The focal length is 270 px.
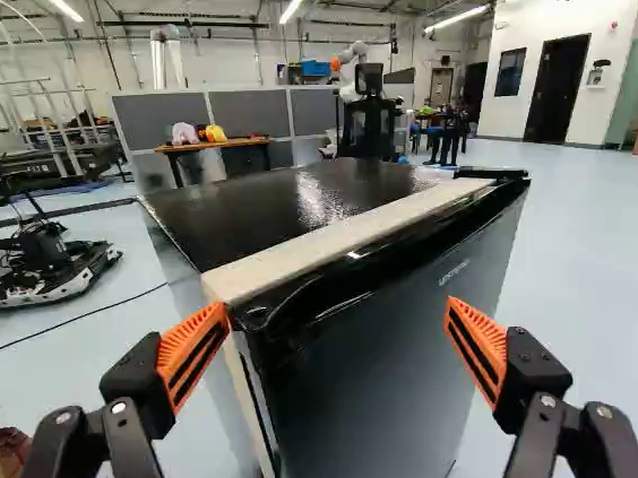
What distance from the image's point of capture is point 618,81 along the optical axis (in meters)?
4.401

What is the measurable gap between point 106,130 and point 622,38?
32.722ft

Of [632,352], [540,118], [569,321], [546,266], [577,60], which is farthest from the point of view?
[540,118]

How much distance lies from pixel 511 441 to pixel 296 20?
29.304ft

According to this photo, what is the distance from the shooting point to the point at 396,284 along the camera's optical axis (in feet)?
0.717

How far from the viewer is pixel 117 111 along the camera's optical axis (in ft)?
8.372

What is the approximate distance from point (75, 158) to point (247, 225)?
5333 mm

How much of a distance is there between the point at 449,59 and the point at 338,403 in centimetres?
949.0

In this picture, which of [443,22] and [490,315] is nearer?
[490,315]

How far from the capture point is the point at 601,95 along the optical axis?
15.297ft

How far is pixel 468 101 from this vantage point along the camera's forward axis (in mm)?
7454

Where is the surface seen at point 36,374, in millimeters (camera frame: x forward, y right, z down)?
(1135, -1161, 560)

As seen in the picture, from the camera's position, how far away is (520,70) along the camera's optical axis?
19.512 ft

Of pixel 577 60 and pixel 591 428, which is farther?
pixel 577 60

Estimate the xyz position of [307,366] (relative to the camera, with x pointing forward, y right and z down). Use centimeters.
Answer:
(17.8, -0.8, 8.5)

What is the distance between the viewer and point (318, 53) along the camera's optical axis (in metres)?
7.463

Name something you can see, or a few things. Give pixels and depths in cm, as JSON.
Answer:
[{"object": "hinge-like pale strip", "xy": [342, 237], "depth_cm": 23.4}, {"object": "closed fridge door", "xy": [387, 358], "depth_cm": 24.3}]

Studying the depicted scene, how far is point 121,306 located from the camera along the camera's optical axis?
1.529 meters
